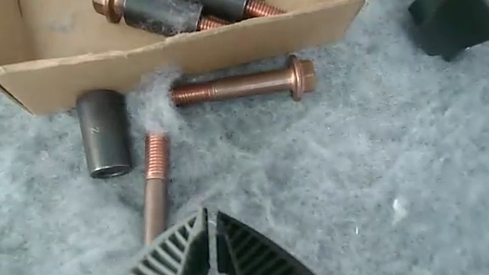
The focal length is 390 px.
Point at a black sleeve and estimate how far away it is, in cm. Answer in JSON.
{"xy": [104, 132], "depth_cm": 16.3}
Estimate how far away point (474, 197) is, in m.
0.18
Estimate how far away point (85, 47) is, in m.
0.18
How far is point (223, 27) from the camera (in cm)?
15.8
